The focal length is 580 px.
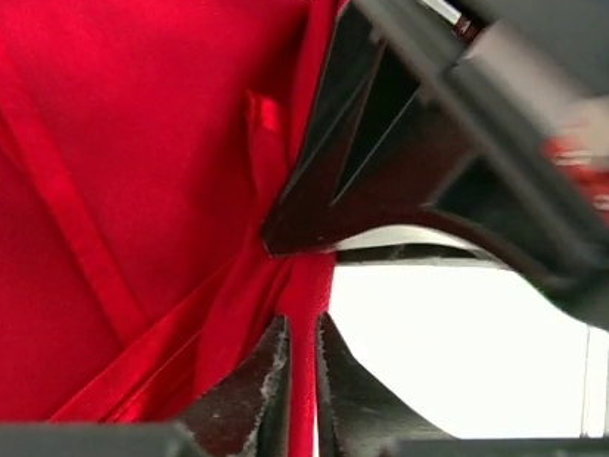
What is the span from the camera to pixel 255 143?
183 mm

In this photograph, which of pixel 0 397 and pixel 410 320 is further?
pixel 410 320

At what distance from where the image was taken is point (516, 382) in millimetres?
236

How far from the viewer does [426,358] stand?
216 mm

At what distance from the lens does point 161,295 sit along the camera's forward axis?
17.0cm

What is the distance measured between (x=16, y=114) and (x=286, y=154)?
77 millimetres

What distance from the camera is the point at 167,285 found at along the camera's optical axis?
0.561 feet

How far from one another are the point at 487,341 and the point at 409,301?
42 millimetres

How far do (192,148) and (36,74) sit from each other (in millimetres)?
48

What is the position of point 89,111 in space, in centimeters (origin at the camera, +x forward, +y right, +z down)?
(17.1, -6.3, -3.4)

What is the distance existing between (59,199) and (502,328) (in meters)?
0.177

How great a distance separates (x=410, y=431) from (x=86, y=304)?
0.111 m

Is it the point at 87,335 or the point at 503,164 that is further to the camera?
the point at 87,335

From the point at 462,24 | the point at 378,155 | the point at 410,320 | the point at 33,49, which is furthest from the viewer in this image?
the point at 410,320

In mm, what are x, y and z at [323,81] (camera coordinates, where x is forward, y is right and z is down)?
(157, 5, -39)

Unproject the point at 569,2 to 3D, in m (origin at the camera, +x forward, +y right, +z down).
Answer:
(0.084, 0.038, -0.032)

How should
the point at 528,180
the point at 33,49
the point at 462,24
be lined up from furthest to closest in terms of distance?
the point at 33,49 → the point at 462,24 → the point at 528,180

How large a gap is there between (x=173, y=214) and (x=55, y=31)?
63mm

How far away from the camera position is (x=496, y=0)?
0.096 metres

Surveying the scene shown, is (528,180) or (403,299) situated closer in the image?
(528,180)

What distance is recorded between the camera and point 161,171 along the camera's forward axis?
0.177 m

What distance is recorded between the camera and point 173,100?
0.183 metres

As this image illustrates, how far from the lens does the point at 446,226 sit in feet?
0.355
